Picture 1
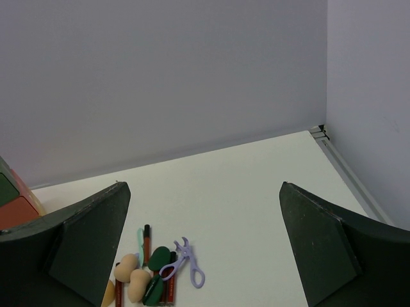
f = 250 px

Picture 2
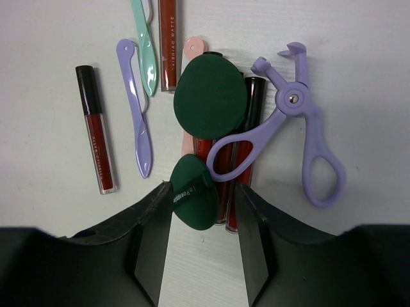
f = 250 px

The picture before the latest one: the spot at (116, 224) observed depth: 5.1 inches
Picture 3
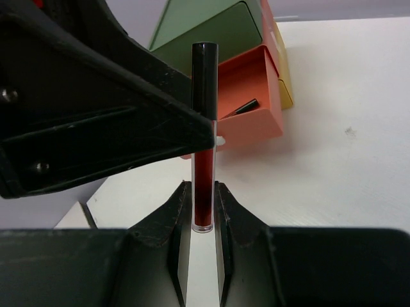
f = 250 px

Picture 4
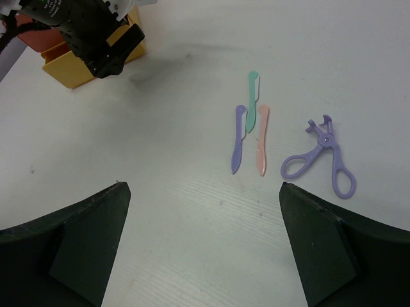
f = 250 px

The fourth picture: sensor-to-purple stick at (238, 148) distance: 13.8 inches
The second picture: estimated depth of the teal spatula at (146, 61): 7.2 inches
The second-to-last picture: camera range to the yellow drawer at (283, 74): 17.6 inches
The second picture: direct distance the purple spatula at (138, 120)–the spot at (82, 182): 3.3 inches
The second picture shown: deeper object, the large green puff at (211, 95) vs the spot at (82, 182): the spot at (82, 182)
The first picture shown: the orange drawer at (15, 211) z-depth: 22.8 inches
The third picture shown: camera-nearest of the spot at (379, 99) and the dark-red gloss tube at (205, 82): the dark-red gloss tube at (205, 82)
